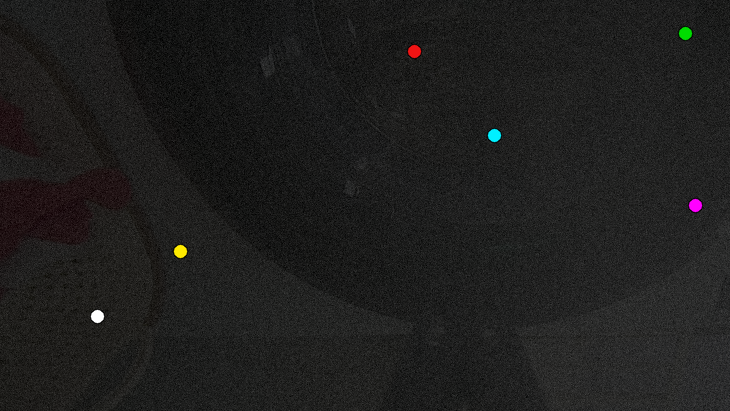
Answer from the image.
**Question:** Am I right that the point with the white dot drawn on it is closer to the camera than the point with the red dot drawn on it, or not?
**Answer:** no

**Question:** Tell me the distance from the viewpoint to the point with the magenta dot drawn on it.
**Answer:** 13.1 inches

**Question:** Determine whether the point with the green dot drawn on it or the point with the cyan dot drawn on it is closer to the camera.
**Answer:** the point with the green dot drawn on it

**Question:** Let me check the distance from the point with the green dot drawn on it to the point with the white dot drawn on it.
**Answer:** 22.1 inches

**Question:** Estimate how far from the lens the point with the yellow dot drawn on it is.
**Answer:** 21.3 inches

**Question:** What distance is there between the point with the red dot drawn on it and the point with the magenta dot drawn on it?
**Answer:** 10.2 inches

